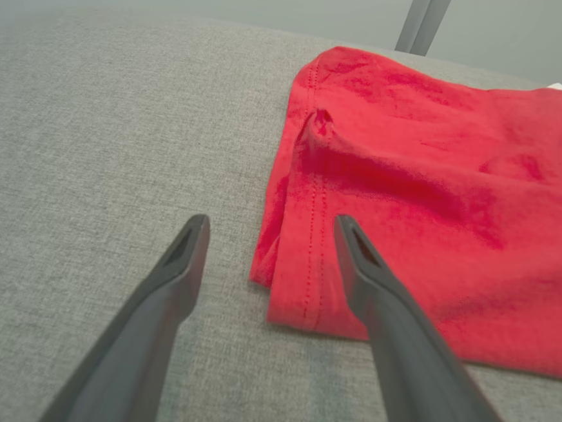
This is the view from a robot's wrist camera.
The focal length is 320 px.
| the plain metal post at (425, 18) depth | 0.594 m |
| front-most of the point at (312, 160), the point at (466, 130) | the point at (312, 160) |
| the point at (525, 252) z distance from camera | 0.140 m |
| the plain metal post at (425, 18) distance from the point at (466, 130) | 0.520 m |
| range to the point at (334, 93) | 0.221 m |
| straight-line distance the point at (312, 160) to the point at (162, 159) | 0.080 m |
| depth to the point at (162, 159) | 0.165 m |
